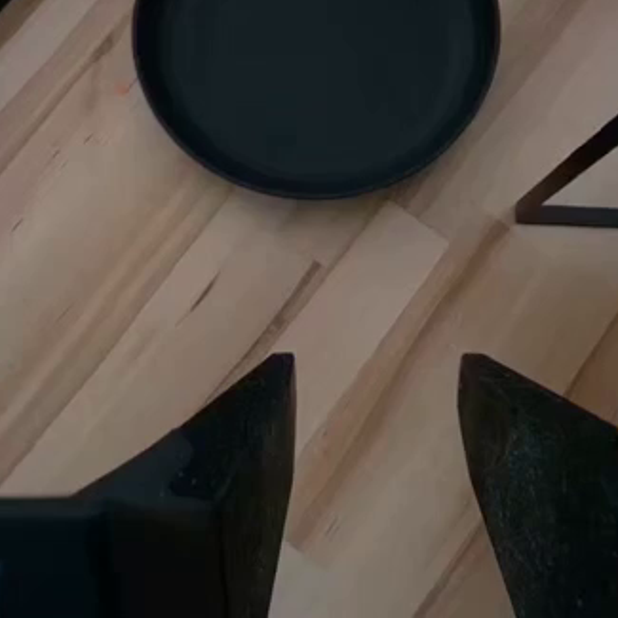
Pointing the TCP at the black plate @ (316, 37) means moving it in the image up.
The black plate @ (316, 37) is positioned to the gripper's left.
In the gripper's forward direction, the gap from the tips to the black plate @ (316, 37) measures 0.28 m.
